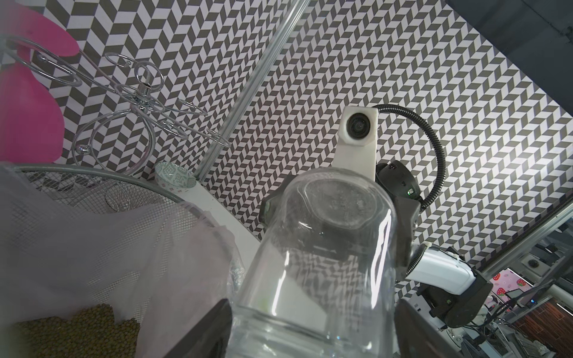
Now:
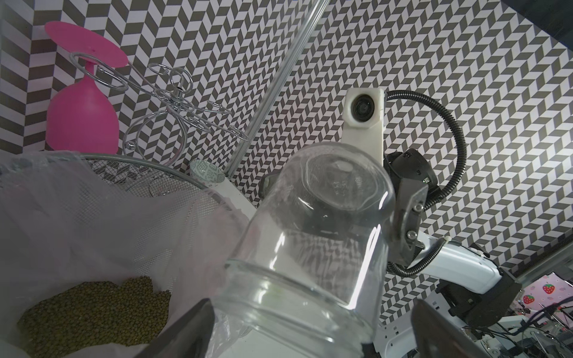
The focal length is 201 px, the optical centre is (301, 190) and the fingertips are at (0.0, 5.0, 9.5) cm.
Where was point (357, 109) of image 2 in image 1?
[352, 127]
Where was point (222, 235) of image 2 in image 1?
[204, 256]
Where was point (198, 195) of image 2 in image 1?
[173, 210]
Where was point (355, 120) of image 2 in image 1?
[351, 137]
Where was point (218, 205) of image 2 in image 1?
[197, 220]
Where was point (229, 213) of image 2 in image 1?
[211, 230]
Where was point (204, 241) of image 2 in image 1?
[181, 261]
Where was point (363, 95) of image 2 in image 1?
[359, 113]
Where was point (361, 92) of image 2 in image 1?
[357, 111]
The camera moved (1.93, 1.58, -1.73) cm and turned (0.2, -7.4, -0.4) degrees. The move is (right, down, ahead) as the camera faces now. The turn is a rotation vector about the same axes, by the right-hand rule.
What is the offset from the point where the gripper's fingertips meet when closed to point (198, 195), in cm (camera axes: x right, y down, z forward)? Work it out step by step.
Match in image 1: (173, 210)
Lens distortion: small, but non-square pixels can throw off triangulation
Depth by eye ≈ 30.4 cm
Right of the camera = (x - centre x) × depth / focal length = (198 - 301) × 30.4 / 201 = -15.6 cm
Down from the camera = (y - centre y) × depth / focal length = (195 - 190) × 30.4 / 201 = 0.8 cm
From the fingertips = (right, down, depth) - fingertips = (-15.6, 0.8, 30.4) - (0.0, 5.0, 9.5) = (-15.6, -4.2, 20.9) cm
Would closing now pinch that exact spot? no
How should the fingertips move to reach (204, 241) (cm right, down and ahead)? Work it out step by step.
Match in image 1: (181, 261)
Lens distortion: small
Without the rotation = (181, 261) rotated by (-0.2, 7.4, 0.4) degrees = (213, 256)
Shift in y = 256 - 241 = 15 px
Pixels from centre = 256 - 190 = 66 px
Depth = (focal length × move down - pixels from centre × move ahead) / shift = (201 × 1.58 - 66 × (-1.73)) / 15 = (317.58 - (-114.18)) / 15 = 431.76 / 15 = 28.8 cm
Right of the camera ≈ -14.1 cm
Down from the camera ≈ 6.9 cm
From the fingertips = (right, down, depth) - fingertips = (-14.1, 6.9, 28.8) - (0.0, 5.0, 9.5) = (-14.1, 1.9, 19.3) cm
Would closing now pinch that exact spot? no
